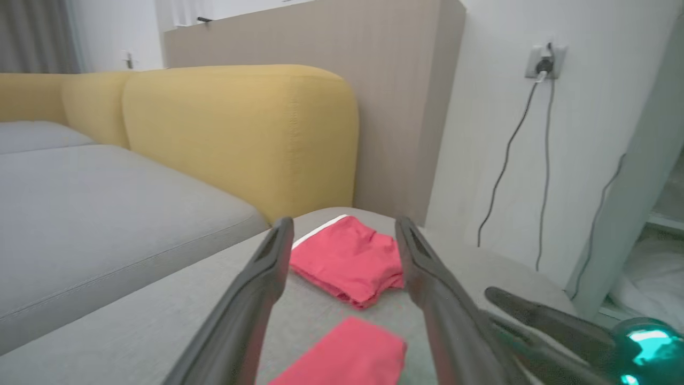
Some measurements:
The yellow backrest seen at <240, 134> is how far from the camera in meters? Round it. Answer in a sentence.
As far as I can tell, the yellow backrest seen at <240, 134> is 0.69 m from the camera.
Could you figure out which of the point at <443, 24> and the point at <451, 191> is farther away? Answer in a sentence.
Of the point at <443, 24> and the point at <451, 191>, the one with the larger depth is the point at <451, 191>.
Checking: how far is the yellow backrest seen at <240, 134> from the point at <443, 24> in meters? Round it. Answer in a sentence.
The real-world distance between the yellow backrest seen at <240, 134> and the point at <443, 24> is approximately 0.59 m.
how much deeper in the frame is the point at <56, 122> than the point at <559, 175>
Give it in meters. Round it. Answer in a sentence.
Compared with the point at <559, 175>, the point at <56, 122> is farther from the lens by 1.07 m.
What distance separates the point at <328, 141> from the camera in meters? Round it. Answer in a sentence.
The distance between the lens and the point at <328, 141> is 0.69 m.
